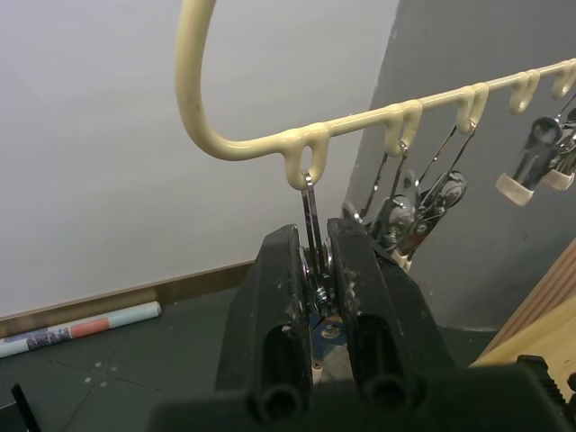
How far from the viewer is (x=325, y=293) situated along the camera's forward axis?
0.09 metres

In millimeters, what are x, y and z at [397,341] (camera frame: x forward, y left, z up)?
(61, -18, -22)

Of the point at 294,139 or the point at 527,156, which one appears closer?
the point at 294,139

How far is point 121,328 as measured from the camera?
3.196 feet

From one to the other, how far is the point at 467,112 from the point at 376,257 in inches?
4.48

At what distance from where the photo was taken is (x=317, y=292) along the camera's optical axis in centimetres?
9.3

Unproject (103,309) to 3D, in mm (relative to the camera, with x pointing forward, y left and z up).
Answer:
(984, 530, -269)

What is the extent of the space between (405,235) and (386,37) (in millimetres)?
912

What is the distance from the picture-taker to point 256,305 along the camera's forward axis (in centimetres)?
7.0

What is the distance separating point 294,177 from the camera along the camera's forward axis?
0.342ft

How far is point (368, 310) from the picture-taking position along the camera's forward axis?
0.07 meters

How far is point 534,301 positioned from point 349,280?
0.58 metres

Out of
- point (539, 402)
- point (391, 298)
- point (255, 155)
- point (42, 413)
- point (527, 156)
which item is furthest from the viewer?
point (42, 413)

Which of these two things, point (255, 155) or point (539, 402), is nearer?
point (539, 402)

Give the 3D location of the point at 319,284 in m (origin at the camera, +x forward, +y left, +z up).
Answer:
(0.094, -0.007, -0.019)

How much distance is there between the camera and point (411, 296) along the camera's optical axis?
7.1cm

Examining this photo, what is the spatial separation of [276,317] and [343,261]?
0.065 ft

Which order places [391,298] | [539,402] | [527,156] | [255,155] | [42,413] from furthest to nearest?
[42,413], [527,156], [255,155], [391,298], [539,402]

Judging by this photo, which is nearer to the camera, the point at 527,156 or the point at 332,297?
the point at 332,297

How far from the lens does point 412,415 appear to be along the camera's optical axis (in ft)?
0.15

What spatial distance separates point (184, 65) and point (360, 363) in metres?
0.07

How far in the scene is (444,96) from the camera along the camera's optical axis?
14.2 cm
